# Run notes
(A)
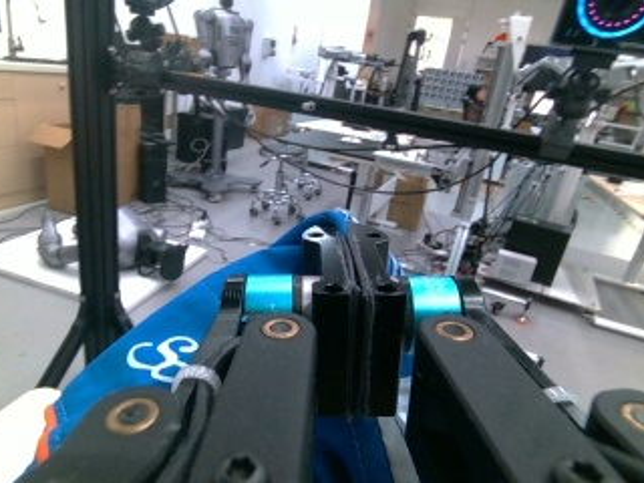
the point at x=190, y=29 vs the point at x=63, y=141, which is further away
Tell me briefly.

Farther: the point at x=190, y=29

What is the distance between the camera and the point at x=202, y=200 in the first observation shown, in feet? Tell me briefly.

Around 10.7ft.

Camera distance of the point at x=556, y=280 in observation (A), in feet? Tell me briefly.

I'd say 8.7ft.

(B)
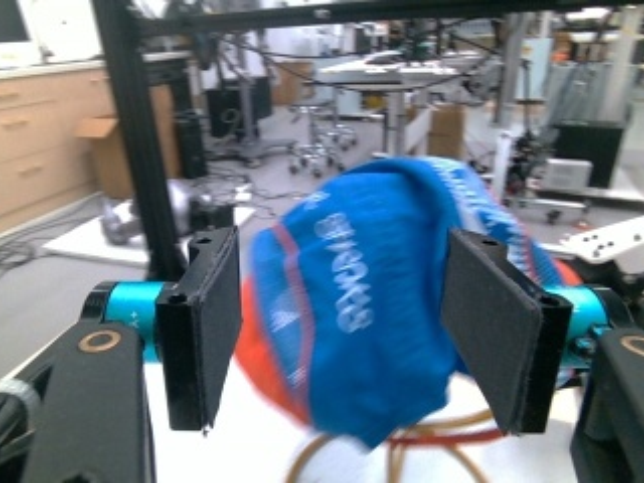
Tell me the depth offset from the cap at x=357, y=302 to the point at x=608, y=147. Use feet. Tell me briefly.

7.0ft farther.

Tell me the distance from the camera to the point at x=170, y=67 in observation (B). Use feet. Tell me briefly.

11.8ft.

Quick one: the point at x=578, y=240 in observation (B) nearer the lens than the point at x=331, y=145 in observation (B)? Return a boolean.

true

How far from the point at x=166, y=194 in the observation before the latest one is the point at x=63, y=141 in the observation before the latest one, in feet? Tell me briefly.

2.7ft or so.

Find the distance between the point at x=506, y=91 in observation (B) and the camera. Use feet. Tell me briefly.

Close to 6.0ft.

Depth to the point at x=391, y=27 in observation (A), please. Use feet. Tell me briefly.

About 18.2ft.

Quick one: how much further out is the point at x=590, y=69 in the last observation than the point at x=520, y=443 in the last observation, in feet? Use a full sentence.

The point at x=590, y=69 in the last observation is farther by 6.8ft.

